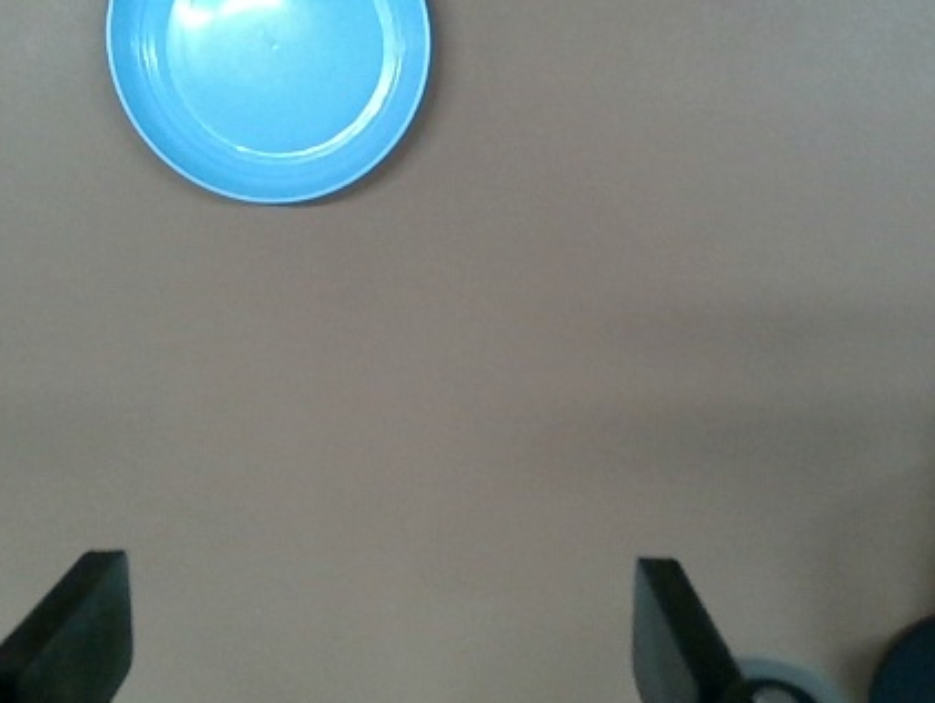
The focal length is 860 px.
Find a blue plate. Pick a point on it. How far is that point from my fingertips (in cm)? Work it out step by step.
Where the fingertips would meet: pixel (390, 577), depth ≈ 16.4 cm
Blue plate: pixel (269, 36), depth ≈ 54.3 cm
Ahead = object depth - fingertip depth = 54.3 - 16.4 = 37.9 cm
Right of the fingertips ≈ -10.2 cm
Down from the fingertips ≈ -20.4 cm
Total distance = √(ahead² + right² + down²) = √(37.9² + (-10.2)² + (-20.4)²) = 44.2 cm
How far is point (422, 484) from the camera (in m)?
0.60
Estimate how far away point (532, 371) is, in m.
0.59
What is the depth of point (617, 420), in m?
0.60
